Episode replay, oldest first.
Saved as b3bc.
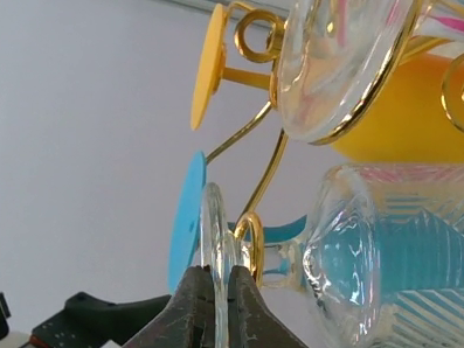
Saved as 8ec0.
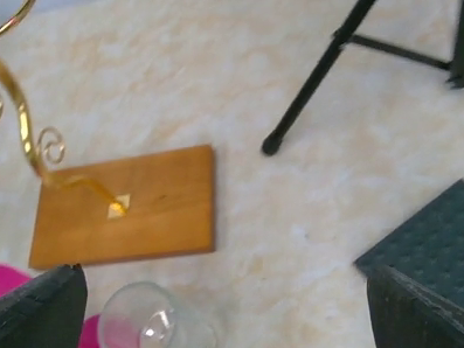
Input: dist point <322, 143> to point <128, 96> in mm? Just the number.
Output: 262
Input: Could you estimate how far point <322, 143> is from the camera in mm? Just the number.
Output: 541
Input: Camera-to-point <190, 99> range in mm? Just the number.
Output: 622
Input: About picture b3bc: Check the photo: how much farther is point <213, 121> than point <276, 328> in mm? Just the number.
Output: 732
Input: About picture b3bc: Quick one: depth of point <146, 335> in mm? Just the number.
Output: 91
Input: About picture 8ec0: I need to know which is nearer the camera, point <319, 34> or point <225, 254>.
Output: point <225, 254>
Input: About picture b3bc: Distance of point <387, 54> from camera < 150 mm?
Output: yes
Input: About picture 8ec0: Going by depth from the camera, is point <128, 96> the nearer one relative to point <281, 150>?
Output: no
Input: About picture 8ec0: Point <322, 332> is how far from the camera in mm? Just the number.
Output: 449
